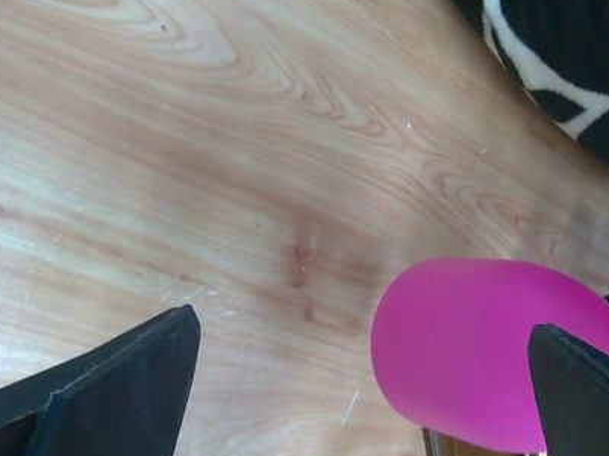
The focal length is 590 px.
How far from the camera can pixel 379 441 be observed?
369 millimetres

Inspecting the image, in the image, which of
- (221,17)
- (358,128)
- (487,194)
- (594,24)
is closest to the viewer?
(594,24)

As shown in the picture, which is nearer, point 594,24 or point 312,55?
point 594,24

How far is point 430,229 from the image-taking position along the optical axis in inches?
15.43

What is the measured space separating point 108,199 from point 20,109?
0.058 metres

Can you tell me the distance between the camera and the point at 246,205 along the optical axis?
34.4 cm

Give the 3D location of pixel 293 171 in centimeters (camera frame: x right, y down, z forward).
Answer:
(-0.6, -3.3, 35.6)

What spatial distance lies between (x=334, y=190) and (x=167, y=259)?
0.354ft

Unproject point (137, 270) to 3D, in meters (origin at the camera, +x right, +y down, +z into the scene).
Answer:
(-0.087, 0.023, 0.319)

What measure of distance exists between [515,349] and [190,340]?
0.389 ft

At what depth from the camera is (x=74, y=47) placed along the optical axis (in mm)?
314

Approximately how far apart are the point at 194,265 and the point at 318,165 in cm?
9.6

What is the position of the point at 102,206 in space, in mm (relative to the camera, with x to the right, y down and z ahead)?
(-103, -10, 315)

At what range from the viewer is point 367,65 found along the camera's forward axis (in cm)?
37.9

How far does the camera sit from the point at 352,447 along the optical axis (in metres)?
0.361

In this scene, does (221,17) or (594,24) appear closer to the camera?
(594,24)

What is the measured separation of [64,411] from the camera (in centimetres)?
8.8

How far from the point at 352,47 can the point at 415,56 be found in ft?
0.157

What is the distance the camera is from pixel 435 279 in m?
0.248

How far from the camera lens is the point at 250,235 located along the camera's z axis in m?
0.344

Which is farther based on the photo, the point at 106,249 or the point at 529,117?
the point at 529,117

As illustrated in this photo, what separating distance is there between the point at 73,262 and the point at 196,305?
6.6cm

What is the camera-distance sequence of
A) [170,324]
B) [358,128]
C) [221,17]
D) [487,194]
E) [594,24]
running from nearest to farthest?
[170,324], [594,24], [221,17], [358,128], [487,194]
